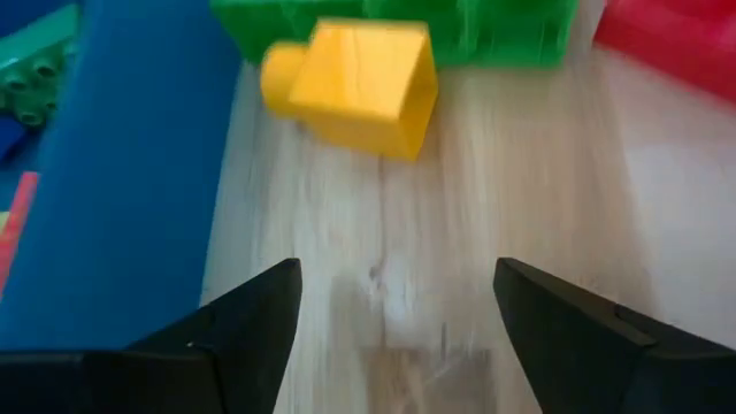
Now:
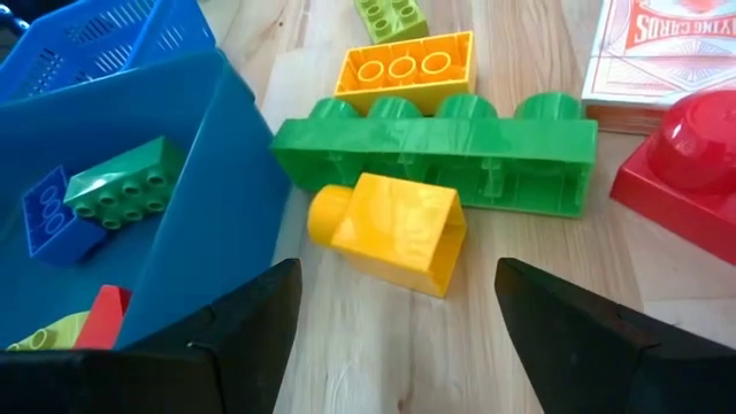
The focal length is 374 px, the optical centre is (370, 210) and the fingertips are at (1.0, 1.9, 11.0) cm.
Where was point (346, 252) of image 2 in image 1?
[306, 113]
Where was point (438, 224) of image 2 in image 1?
[408, 74]
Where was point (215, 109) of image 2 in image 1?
out of view
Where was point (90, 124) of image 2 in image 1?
out of view
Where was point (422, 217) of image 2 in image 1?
[390, 67]
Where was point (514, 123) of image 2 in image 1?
out of view
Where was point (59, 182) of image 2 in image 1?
out of view
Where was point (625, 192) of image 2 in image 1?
[613, 32]
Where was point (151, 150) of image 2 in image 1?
[61, 19]
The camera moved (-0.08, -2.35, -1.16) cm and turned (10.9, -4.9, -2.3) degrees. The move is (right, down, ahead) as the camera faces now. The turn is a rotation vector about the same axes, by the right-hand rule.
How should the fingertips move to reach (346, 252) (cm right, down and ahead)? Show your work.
Same point in image 1: (306, 113)
Lens distortion: small
Corrected for the turn = (306, 113) rotated by (-10.9, 4.9, 2.3) degrees = (342, 185)
Shift in y = 185 − 252 = -67 px
Pixels from centre = 185 − 210 = -25 px
Depth = (focal length × move down − pixels from centre × move ahead) ÷ shift = (374 × (-2.35) − (-25) × (-1.16)) ÷ (-67) = (-878.9 − 29) ÷ (-67) = -907.9 ÷ (-67) = 13.6 cm
Right of the camera = (x − centre x) × depth ÷ focal length = (346 − 370) × 13.6 ÷ 374 = -0.9 cm
Down from the camera = (y − centre y) × depth ÷ focal length = (252 − 210) × 13.6 ÷ 374 = 1.5 cm
Offset = (right, down, depth) − fingertips = (-0.9, 1.5, 13.6) − (1.0, 1.9, 11.0) = (-1.9, -0.4, 2.6) cm
Between the fingers? no
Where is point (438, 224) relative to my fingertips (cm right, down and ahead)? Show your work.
Same point in image 1: (408, 74)
Lens distortion: small
Corrected for the turn = (408, 74) rotated by (-10.9, 4.9, 2.3) degrees = (442, 151)
Shift in y = 151 − 224 = -73 px
Pixels from centre = 151 − 210 = -59 px
Depth = (focal length × move down − pixels from centre × move ahead) ÷ shift = (374 × (-2.35) − (-59) × (-1.16)) ÷ (-73) = (-878.9 − 68.44) ÷ (-73) = -947.34 ÷ (-73) = 13.0 cm
Right of the camera = (x − centre x) × depth ÷ focal length = (438 − 370) × 13.0 ÷ 374 = 2.4 cm
Down from the camera = (y − centre y) × depth ÷ focal length = (224 − 210) × 13.0 ÷ 374 = 0.5 cm
Offset = (right, down, depth) − fingertips = (2.4, 0.5, 13.0) − (1.0, 1.9, 11.0) = (1.4, -1.4, 2.0) cm
Between the fingers? no
